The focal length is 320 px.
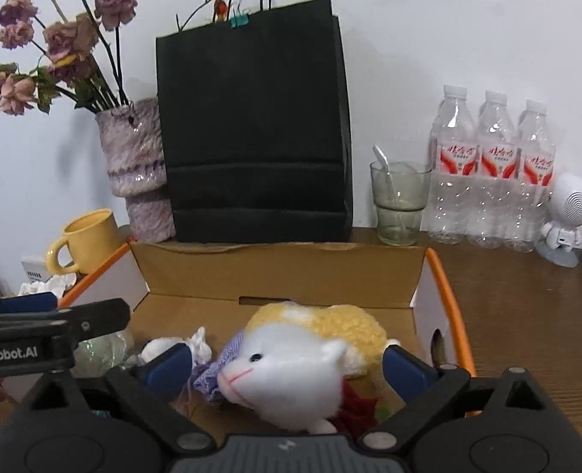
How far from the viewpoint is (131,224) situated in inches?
20.08

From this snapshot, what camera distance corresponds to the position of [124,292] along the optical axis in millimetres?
325

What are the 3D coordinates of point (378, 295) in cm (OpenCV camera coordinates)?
(8.7, 5.7, 30.4)

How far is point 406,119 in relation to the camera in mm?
423

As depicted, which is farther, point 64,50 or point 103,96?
point 103,96

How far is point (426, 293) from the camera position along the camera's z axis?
0.846 feet

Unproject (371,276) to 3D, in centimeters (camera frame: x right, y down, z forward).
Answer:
(7.8, 3.7, 29.7)

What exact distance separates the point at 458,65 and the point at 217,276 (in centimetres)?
43.3

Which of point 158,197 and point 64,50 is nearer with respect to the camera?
point 64,50

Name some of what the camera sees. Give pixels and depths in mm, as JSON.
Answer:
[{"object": "brown wooden table", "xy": [543, 319], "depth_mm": 260}]

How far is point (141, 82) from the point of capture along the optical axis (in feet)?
1.645

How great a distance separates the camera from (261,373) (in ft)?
0.458

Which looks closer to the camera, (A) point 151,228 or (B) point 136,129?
(B) point 136,129

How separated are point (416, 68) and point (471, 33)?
0.354 ft

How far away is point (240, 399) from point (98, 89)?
18.91 inches

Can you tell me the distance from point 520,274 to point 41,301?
0.532 m

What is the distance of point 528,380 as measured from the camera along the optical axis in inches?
2.60

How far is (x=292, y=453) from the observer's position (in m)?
0.048
